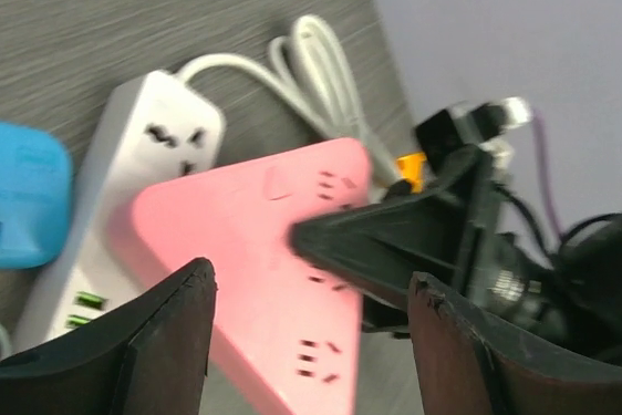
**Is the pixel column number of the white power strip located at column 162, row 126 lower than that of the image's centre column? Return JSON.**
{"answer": "yes"}

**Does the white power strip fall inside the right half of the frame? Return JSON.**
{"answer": "no"}

